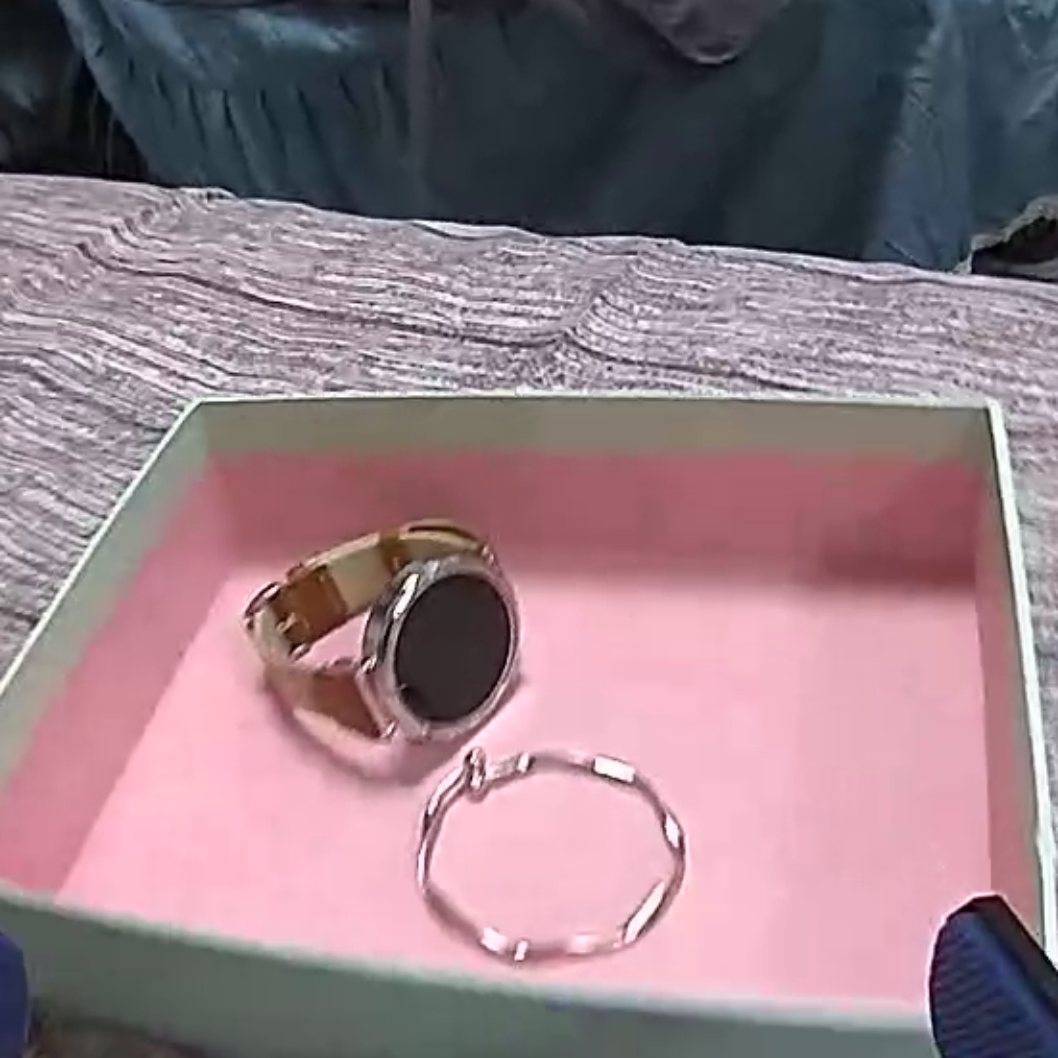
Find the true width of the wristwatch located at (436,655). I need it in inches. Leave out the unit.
2.2
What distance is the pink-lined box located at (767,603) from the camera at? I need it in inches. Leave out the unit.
10.8
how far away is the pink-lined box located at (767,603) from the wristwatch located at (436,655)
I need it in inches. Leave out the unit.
3.2
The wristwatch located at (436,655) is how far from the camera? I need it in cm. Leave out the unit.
25.0
